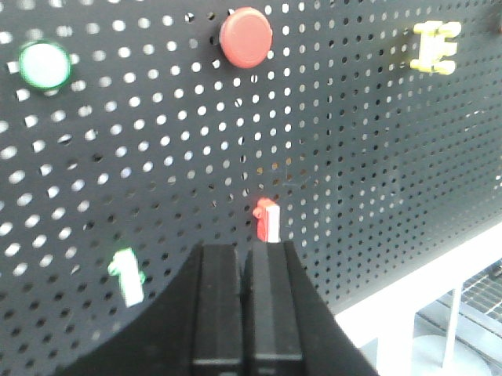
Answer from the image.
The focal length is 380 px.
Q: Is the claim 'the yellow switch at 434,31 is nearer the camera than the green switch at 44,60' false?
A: Yes.
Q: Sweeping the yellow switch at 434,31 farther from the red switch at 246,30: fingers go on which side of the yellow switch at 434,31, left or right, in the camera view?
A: Left.
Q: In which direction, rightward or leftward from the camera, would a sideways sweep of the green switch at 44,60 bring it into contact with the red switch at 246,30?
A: Rightward.
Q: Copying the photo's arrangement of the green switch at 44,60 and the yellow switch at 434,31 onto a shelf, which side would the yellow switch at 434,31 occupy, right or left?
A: Right.
